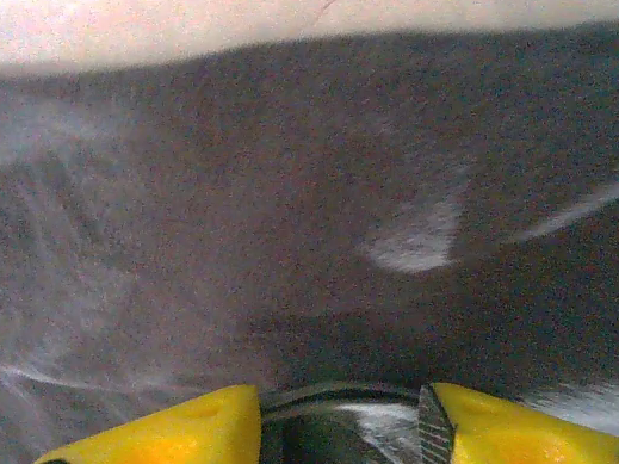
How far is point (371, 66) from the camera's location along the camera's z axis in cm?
8.1

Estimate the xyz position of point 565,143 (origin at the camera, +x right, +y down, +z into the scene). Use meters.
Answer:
(0.040, -0.014, 0.072)

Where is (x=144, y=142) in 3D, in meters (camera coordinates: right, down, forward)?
(-0.039, -0.021, 0.113)

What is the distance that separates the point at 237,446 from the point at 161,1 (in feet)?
0.279

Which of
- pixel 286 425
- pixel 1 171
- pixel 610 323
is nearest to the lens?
pixel 610 323

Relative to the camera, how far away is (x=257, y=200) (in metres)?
0.105

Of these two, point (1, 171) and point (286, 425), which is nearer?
point (286, 425)

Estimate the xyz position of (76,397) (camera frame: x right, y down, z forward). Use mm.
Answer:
(-94, 67, 192)

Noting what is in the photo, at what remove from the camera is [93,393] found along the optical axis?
0.602 ft

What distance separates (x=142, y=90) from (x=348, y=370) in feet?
0.267

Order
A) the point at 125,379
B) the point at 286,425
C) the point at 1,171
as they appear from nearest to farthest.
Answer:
the point at 286,425 < the point at 1,171 < the point at 125,379

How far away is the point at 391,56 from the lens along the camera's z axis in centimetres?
7.8

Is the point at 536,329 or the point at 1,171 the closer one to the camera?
the point at 536,329

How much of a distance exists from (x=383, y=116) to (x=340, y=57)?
0.013 m

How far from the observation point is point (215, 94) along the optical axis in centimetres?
9.8

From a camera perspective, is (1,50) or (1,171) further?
(1,171)

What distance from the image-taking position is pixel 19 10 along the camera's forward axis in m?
0.114

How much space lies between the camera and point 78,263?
149 millimetres

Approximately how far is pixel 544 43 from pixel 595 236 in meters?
0.033

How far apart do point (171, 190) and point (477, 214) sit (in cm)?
7.3

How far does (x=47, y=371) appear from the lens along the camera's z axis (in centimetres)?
19.4

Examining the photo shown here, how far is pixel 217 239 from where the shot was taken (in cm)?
11.6
